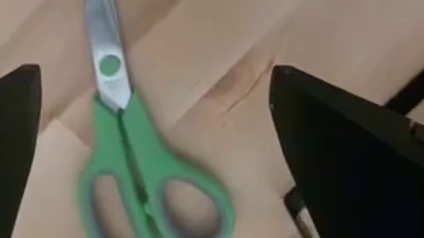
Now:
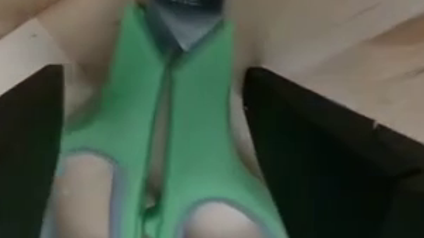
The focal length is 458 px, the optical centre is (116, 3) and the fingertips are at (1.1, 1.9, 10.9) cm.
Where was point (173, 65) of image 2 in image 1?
[119, 115]
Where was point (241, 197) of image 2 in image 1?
[184, 173]
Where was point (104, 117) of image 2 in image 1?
[94, 154]
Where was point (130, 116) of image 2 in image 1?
[110, 147]
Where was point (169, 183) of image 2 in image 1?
[144, 179]
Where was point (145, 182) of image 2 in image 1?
[135, 184]
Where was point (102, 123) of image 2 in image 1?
[99, 155]
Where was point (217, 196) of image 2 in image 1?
[171, 175]
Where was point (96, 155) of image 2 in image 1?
[105, 175]
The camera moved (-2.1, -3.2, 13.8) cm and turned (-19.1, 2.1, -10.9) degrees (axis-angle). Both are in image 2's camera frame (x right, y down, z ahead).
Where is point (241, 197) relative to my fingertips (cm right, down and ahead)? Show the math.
Same point in image 1: (184, 173)
Lens distortion: small
Without the rotation = (184, 173) rotated by (19.1, -2.1, 10.9) degrees = (146, 21)
Parallax in y = 21 - 197 = -176 px
Pixels from centre = 21 - 3 = 18 px
Depth = (focal length × move down - pixels from centre × move ahead) / parallax = (458 × (-3.2) - 18 × 13.8) / (-176) = (-1465.6 - 248.4) / (-176) = -1714 / (-176) = 9.7 cm
Right of the camera = (x - centre x) × depth / focal length = (241 - 116) × 9.7 / 458 = 2.6 cm
Down from the camera = (y - centre y) × depth / focal length = (197 - 3) × 9.7 / 458 = 4.1 cm
Offset = (right, down, depth) - fingertips = (2.6, 4.1, 9.7) - (1.1, 1.9, 10.9) = (1.5, 2.2, -1.2) cm
Between the fingers? maybe
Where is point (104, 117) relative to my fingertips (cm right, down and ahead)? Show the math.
Same point in image 1: (94, 154)
Lens distortion: small
Without the rotation = (94, 154) rotated by (19.1, -2.1, 10.9) degrees = (66, -11)
Parallax in y = -11 - 117 = -128 px
Pixels from centre = -11 - 3 = -14 px
Depth = (focal length × move down - pixels from centre × move ahead) / parallax = (458 × (-3.2) - (-14) × 13.8) / (-128) = (-1465.6 - (-193.2)) / (-128) = -1272.4 / (-128) = 9.9 cm
Right of the camera = (x - centre x) × depth / focal length = (104 - 116) × 9.9 / 458 = -0.3 cm
Down from the camera = (y - centre y) × depth / focal length = (117 - 3) × 9.9 / 458 = 2.5 cm
Offset = (right, down, depth) - fingertips = (-0.3, 2.5, 9.9) - (1.1, 1.9, 10.9) = (-1.4, 0.6, -1.0) cm
Between the fingers? yes
